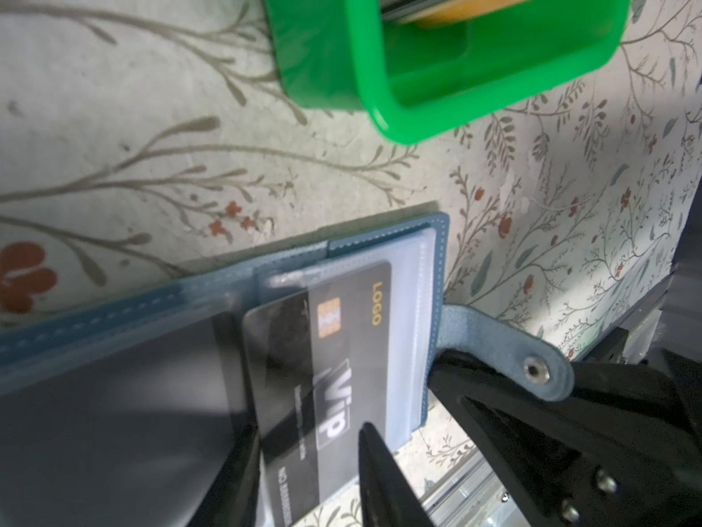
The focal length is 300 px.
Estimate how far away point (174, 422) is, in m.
0.08
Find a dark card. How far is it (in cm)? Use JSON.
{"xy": [318, 335], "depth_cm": 9.4}
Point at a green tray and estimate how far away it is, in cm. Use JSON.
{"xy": [372, 66], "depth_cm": 4.3}
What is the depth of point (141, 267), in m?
0.07
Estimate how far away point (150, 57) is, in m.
0.06
